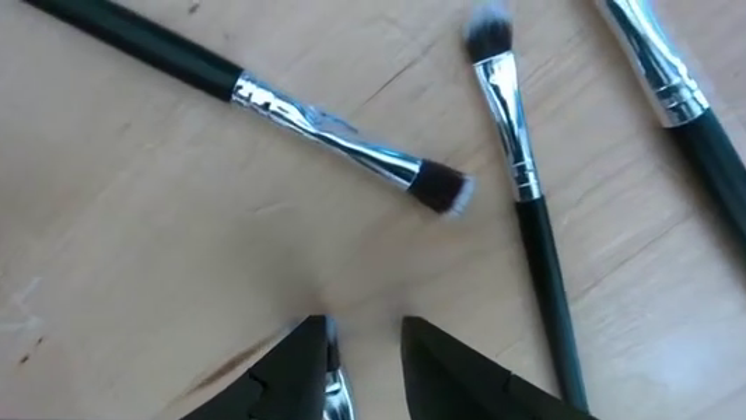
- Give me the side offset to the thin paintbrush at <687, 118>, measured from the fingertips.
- 0.07 m to the right.
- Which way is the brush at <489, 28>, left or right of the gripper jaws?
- Right.
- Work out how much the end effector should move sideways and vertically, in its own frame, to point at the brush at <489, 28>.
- 0.02 m to the right / 0.07 m up.
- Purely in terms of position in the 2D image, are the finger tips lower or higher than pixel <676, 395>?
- Higher.
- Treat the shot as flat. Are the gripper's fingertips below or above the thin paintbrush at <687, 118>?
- Below.
